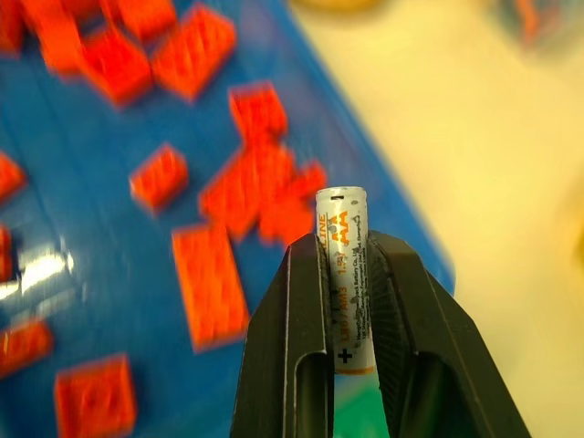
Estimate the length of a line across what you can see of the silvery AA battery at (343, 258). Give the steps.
Real size ≈ 4.6 cm
Edges: (340, 186), (350, 374)
Size in pixels = sqrt((350 - 340)^2 + (374 - 186)^2) = 188 px
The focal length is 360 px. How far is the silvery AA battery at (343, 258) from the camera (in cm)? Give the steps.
Distance = focal length * real size / size in pixels = 360 * 4.6 / 188 = 8.8 cm
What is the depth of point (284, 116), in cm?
23.2
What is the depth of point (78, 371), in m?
0.166
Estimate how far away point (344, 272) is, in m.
0.090
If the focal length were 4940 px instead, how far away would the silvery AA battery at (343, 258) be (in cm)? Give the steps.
Distance = focal length * real size / size in pixels = 4940 * 4.6 / 188 = 120.9 cm
